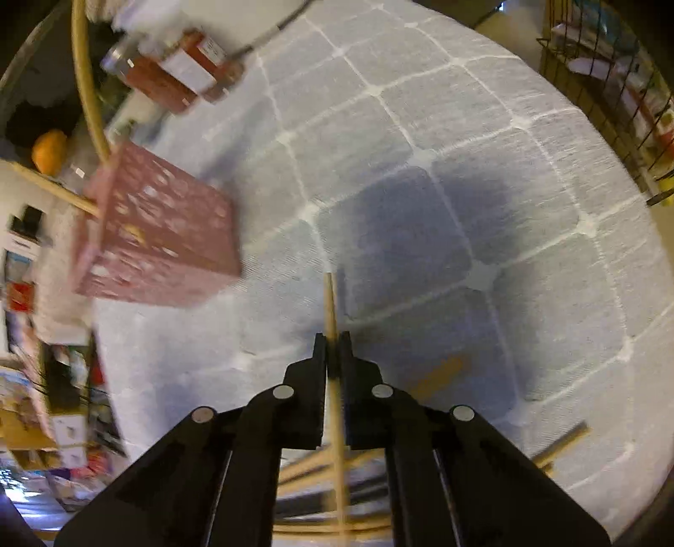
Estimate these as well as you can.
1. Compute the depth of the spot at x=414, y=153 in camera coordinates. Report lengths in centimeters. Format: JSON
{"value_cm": 12.9}
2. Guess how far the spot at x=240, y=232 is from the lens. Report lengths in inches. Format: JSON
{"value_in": 6.8}
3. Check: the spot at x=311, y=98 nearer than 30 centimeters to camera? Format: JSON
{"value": true}
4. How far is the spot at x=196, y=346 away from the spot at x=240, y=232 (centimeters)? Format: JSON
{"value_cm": 9.3}
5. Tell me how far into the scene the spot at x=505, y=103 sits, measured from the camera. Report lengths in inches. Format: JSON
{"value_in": 4.2}
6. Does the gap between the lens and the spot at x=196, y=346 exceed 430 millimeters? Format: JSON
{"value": false}
